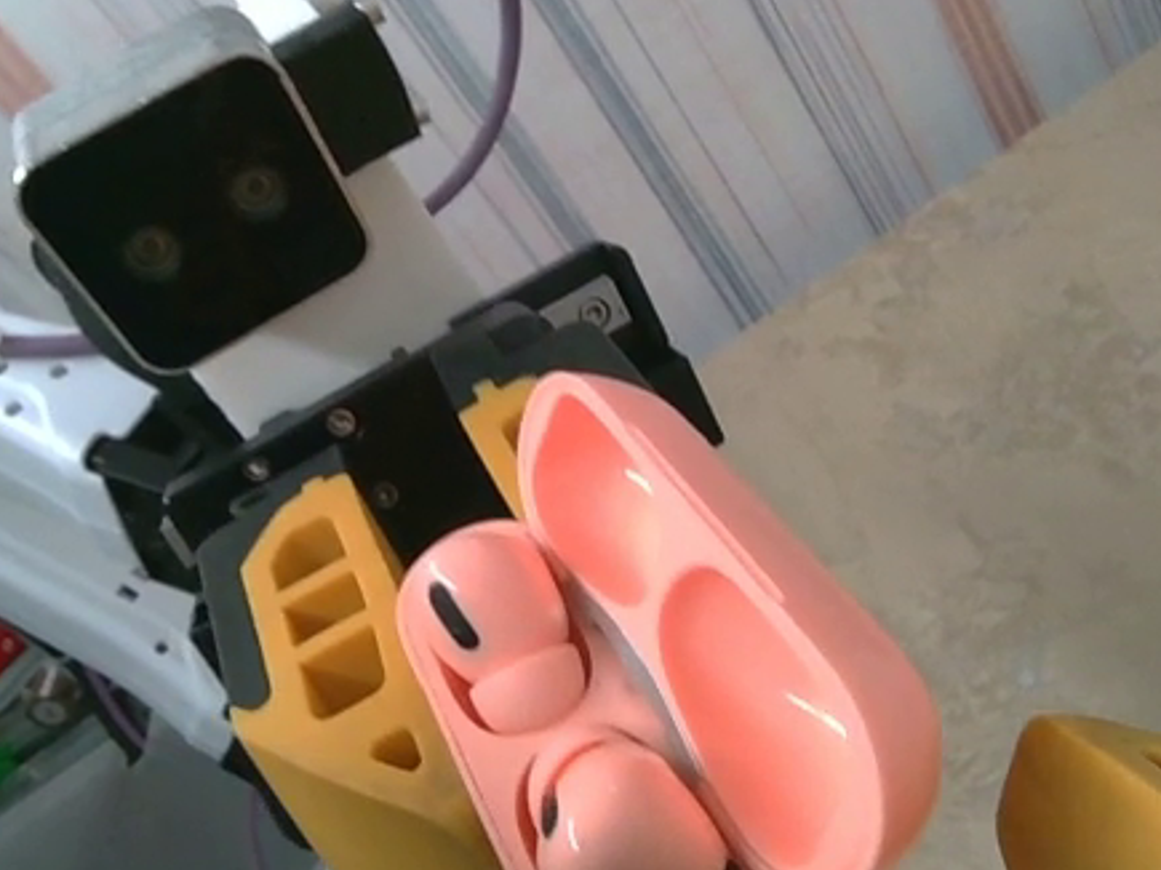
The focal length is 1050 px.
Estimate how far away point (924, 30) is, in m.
0.704
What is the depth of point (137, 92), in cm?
14.5
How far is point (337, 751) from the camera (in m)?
0.121
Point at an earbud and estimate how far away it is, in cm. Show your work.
Location: (492, 591)
Opposite edges: (469, 529), (530, 729)
Size in the image = √((530 − 469)² + (729 − 529)²) = 209 px
Actual size ≈ 2.1 cm
Depth = focal length × actual size ÷ size in the image = 1050 × 2.1 ÷ 209 = 10.6 cm
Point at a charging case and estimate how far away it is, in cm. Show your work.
Location: (729, 655)
Opposite edges: (500, 857), (815, 561)
Size in the image = √((815 − 500)² + (857 − 561)²) = 432 px
Actual size ≈ 4.0 cm
Depth = focal length × actual size ÷ size in the image = 1050 × 4.0 ÷ 432 = 9.7 cm
